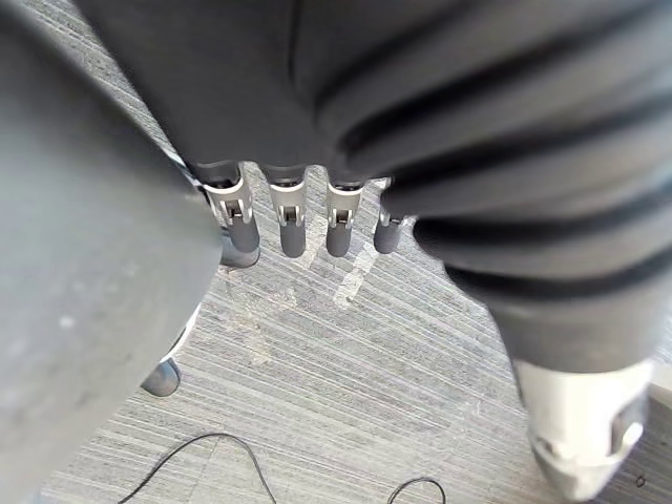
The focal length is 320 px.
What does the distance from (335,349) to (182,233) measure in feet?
2.047

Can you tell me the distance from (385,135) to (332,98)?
13mm

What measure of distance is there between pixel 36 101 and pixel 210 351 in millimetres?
655

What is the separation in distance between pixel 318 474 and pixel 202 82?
2.889 feet

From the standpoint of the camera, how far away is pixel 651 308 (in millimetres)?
65

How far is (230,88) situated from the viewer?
69 millimetres

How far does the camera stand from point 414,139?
61 millimetres

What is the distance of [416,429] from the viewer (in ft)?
2.614

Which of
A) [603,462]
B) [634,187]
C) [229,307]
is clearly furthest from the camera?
[229,307]

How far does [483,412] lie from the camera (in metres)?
0.836

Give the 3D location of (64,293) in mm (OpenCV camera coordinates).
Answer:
(-62, 7, 70)

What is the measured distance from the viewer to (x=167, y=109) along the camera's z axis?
75 mm

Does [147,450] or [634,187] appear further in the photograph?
[147,450]

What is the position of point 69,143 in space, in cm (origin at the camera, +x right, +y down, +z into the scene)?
(-5.6, -2.4, 6.5)

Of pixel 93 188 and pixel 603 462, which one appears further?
pixel 603 462

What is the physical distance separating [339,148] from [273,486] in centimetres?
87.6

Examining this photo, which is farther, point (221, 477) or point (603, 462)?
point (221, 477)

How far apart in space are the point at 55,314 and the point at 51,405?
0.027 metres

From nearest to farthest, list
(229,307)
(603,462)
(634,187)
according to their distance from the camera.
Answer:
1. (634,187)
2. (603,462)
3. (229,307)

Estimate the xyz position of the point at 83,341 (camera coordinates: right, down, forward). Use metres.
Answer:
(-0.066, 0.020, 0.080)

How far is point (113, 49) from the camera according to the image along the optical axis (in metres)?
0.064

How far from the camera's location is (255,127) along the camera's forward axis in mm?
78

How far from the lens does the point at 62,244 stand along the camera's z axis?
0.067 metres
